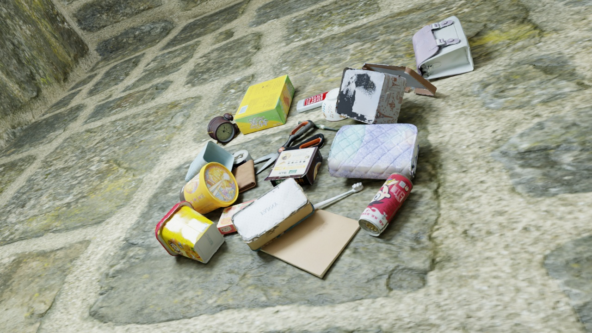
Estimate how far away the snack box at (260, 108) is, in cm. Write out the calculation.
Edge pixels: (234, 116), (293, 97)
Real size across the view ≈ 20.5 cm
Size in pixels = √((293 − 234)² + (116 − 97)²) = 62 px
Focal length ≈ 420 px
Depth = focal length × real size ÷ size in pixels = 420 × 20.5 ÷ 62 = 138.9 cm
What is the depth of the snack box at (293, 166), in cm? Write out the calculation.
Edge pixels: (264, 180), (318, 147)
Real size across the view ≈ 15.9 cm
Size in pixels = √((318 − 264)² + (180 − 147)²) = 63 px
Depth = focal length × real size ÷ size in pixels = 420 × 15.9 ÷ 63 = 106.0 cm
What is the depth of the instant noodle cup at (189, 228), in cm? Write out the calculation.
Edge pixels: (164, 216), (212, 256)
Real size across the view ≈ 14.8 cm
Size in pixels = √((212 − 164)² + (256 − 216)²) = 62 px
Depth = focal length × real size ÷ size in pixels = 420 × 14.8 ÷ 62 = 100.3 cm
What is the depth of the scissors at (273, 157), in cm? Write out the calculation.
Edge pixels: (255, 173), (320, 145)
Real size across the view ≈ 19.7 cm
Size in pixels = √((320 − 255)² + (173 − 145)²) = 71 px
Depth = focal length × real size ÷ size in pixels = 420 × 19.7 ÷ 71 = 116.5 cm
